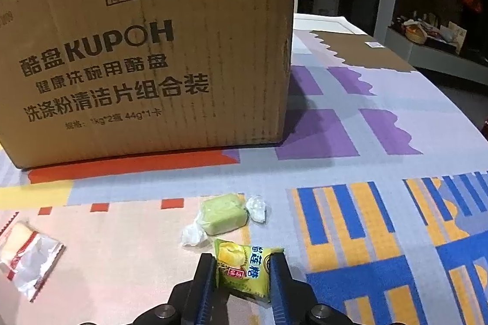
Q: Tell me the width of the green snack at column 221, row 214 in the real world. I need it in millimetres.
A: 26 millimetres
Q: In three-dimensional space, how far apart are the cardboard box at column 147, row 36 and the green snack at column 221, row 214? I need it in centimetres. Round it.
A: 10 centimetres
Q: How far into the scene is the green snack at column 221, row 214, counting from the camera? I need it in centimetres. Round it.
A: 14 centimetres
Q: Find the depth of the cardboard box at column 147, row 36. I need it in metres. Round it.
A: 0.11 metres
